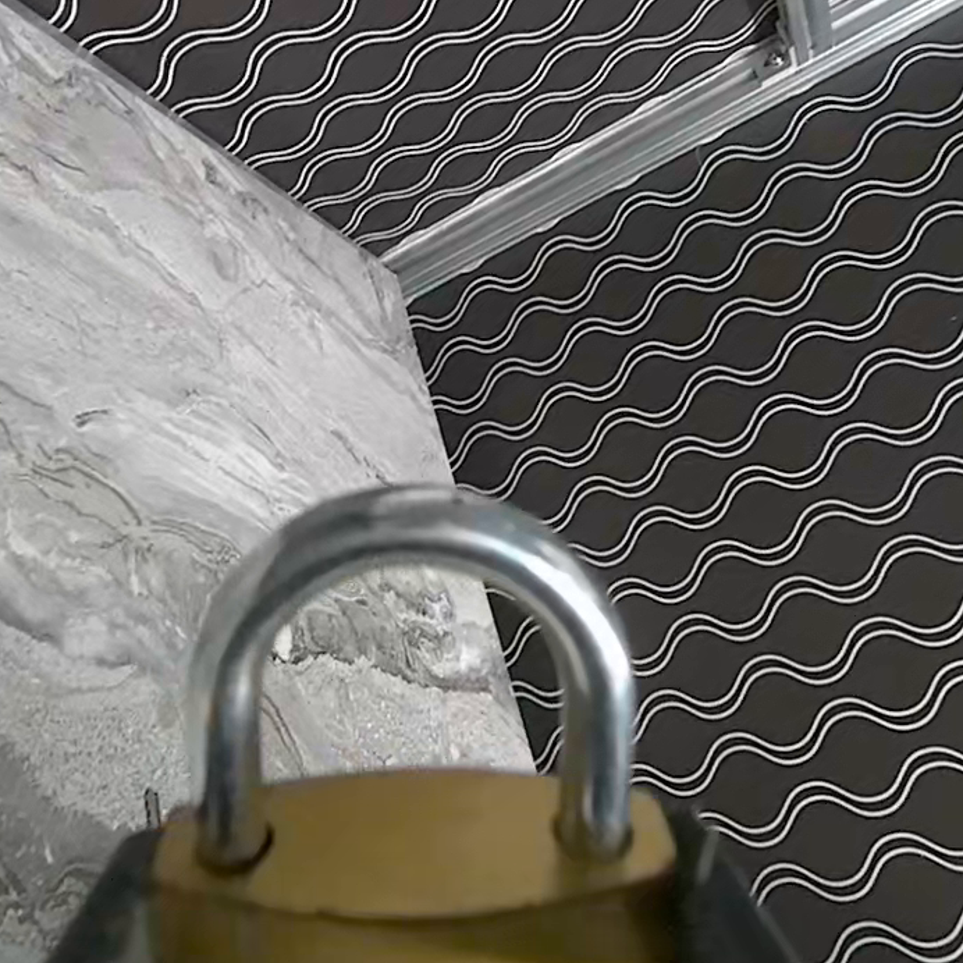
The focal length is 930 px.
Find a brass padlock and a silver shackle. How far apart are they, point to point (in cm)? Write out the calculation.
Brass padlock: pixel (411, 927), depth ~ 7.4 cm
Silver shackle: pixel (411, 522), depth ~ 7.6 cm
Gap in the image plane ~ 3.0 cm
Depth gap = 7.6 - 7.4 = 0.2 cm
Straight-line distance = sqrt(gap in the image plane**2 + depth gap**2) = sqrt(3.0**2 + 0.2**2) = 3.0 cm
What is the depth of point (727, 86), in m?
0.795
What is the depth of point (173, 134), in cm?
58.3
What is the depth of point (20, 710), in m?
0.325
